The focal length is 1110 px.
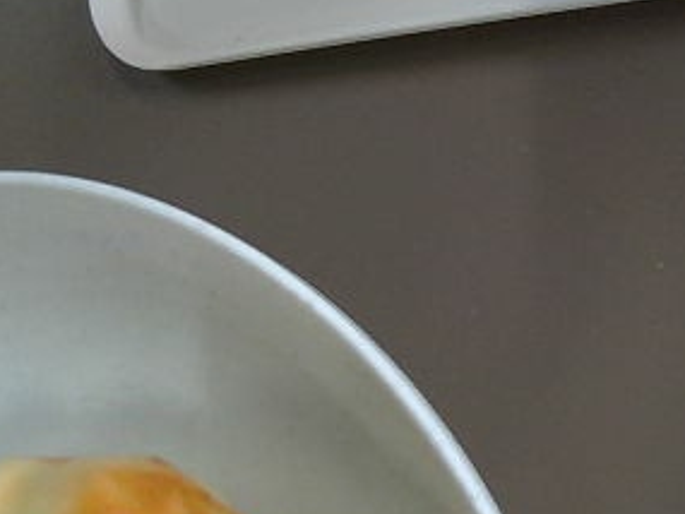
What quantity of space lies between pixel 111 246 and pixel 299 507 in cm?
5.0

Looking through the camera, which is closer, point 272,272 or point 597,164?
point 272,272

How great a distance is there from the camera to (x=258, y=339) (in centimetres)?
17.2

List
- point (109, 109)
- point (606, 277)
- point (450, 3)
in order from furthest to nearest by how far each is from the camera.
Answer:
point (109, 109) > point (450, 3) > point (606, 277)

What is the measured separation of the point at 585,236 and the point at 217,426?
18.9 cm

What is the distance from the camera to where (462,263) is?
0.363 m

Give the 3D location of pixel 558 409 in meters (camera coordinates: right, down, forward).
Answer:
(0.067, 0.048, 0.342)

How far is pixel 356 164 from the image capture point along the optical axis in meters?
0.387

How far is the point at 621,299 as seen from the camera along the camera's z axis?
334mm

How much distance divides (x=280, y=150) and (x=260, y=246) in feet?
0.115

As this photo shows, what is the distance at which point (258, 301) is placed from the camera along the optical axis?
6.62 inches

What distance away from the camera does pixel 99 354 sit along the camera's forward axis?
19.0 centimetres

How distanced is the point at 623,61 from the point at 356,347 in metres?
0.213

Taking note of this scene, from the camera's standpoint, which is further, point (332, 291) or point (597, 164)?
point (332, 291)

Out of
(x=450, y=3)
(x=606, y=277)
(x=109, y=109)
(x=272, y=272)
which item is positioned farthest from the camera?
(x=109, y=109)

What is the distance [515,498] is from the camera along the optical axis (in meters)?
0.347

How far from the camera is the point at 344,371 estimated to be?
16.2 centimetres

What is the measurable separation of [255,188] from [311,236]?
30 millimetres

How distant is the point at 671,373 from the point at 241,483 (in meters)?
0.184

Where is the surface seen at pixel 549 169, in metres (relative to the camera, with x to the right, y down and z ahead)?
(0.066, -0.028, 0.349)

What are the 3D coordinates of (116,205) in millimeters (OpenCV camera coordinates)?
(-33, -8, 173)

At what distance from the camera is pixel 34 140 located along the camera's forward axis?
465 mm

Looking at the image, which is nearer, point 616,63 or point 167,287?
point 167,287
